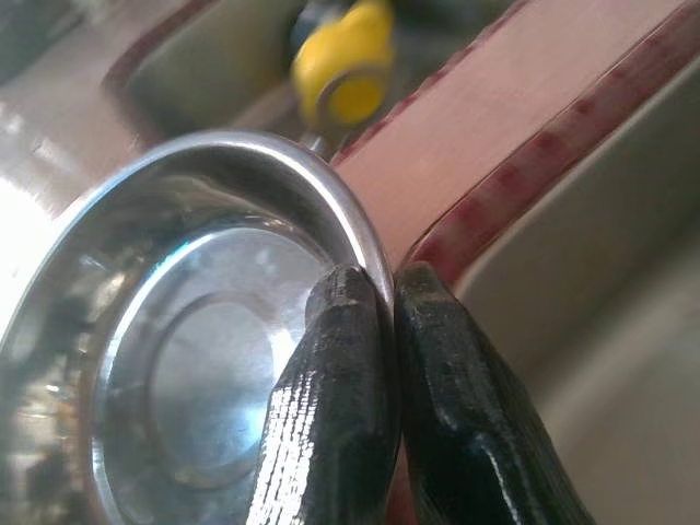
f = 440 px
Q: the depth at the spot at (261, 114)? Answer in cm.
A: Approximately 57 cm.
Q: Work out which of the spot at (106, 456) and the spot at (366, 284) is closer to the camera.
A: The spot at (366, 284).
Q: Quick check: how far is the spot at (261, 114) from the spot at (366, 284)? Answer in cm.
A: Approximately 53 cm.
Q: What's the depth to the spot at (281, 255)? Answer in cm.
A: Approximately 15 cm.
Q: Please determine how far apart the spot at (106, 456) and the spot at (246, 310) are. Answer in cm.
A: Approximately 7 cm.
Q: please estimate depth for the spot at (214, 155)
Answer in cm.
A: Approximately 14 cm.
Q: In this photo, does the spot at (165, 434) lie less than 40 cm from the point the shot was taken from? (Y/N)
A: Y.
